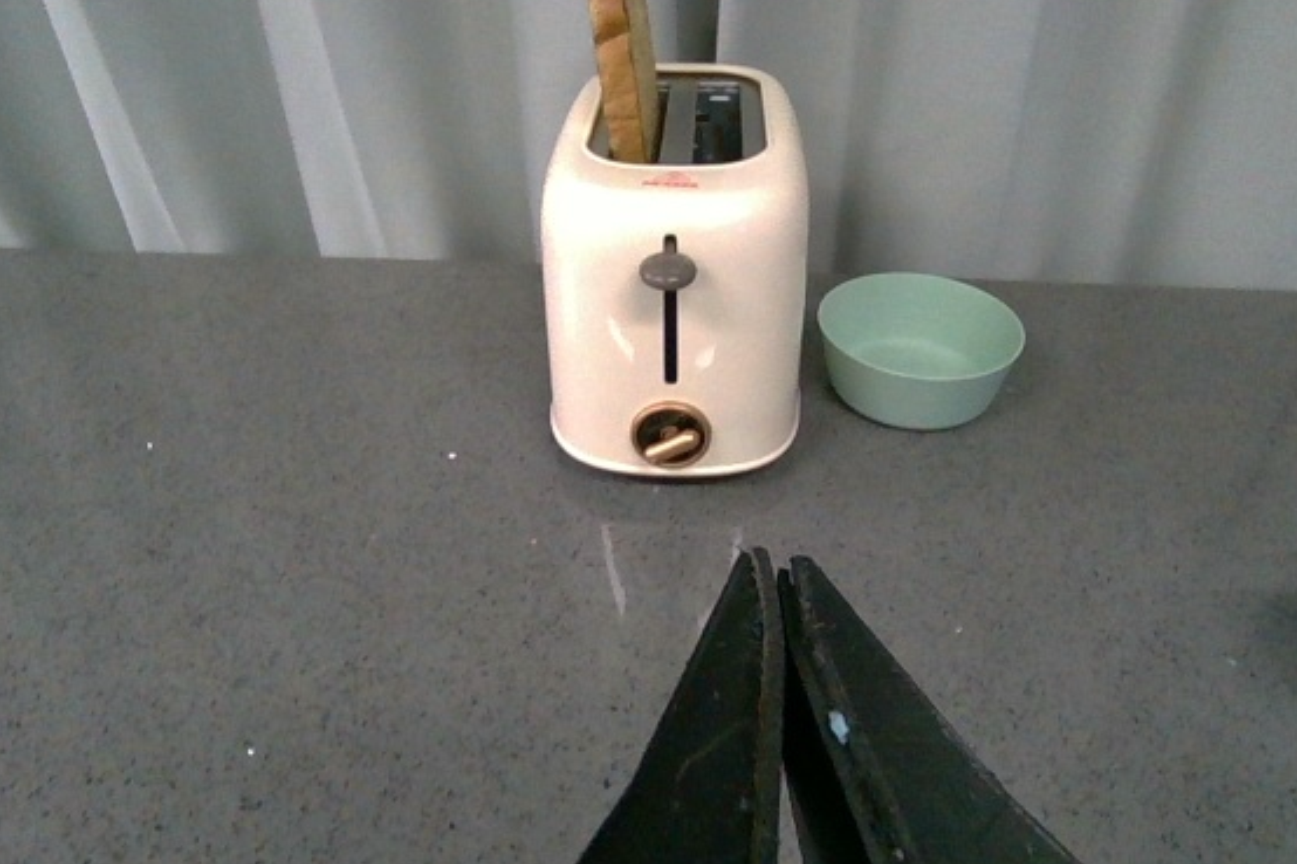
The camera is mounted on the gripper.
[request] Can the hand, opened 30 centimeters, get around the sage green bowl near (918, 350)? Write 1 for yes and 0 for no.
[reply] 1
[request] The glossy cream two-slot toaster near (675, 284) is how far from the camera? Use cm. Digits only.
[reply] 39.2
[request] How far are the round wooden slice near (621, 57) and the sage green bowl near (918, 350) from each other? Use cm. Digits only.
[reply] 27.5
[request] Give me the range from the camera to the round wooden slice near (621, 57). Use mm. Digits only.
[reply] 448
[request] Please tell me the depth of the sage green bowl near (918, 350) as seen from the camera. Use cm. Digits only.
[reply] 60.5
